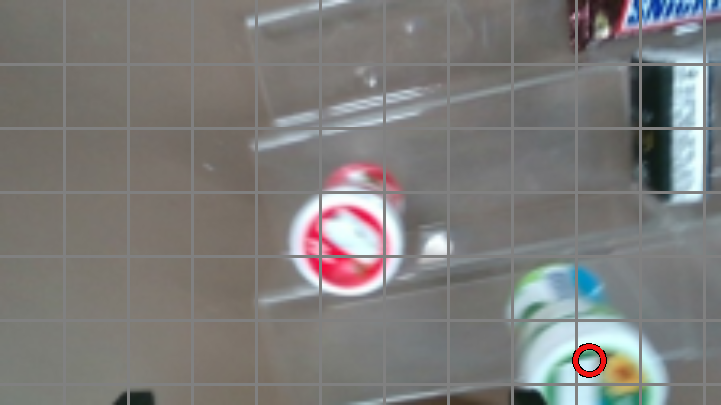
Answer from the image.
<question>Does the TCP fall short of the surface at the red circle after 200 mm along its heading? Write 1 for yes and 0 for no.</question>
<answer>0</answer>
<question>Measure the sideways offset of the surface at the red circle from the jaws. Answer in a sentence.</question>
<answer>The TCP must translate sideways to align with the surface at the red circle, by 97 mm to the right.</answer>
